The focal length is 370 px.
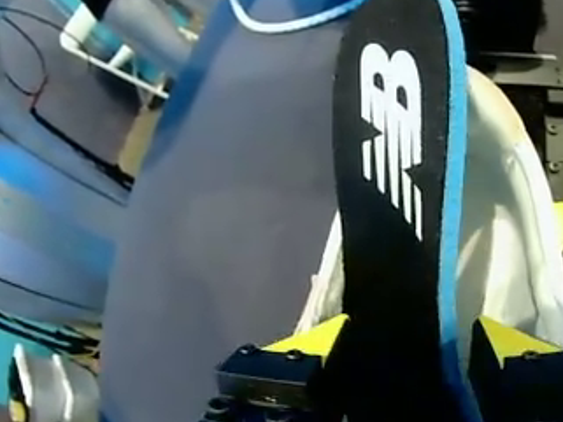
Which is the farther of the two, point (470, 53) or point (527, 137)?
point (470, 53)

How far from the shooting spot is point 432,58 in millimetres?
89

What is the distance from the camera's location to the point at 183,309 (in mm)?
305

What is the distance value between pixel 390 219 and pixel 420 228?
0.012 metres

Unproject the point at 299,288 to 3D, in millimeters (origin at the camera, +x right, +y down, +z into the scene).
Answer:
(10, 51, 245)

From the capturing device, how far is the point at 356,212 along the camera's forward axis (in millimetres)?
125

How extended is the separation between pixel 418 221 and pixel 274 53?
31.1cm

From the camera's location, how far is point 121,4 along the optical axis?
0.984 meters

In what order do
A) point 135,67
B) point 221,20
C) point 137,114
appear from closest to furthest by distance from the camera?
point 221,20 < point 135,67 < point 137,114

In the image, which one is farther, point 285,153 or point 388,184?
point 285,153

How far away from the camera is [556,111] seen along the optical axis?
0.137 meters

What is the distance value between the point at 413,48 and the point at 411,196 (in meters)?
0.044

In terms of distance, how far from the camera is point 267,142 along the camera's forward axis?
1.022ft

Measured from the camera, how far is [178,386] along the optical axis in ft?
0.932

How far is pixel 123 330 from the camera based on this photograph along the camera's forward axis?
0.350 m

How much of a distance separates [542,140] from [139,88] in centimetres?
237.4

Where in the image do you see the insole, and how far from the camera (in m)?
[395, 209], 0.109 m

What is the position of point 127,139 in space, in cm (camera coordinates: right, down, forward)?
(-105.8, -43.1, 228.2)
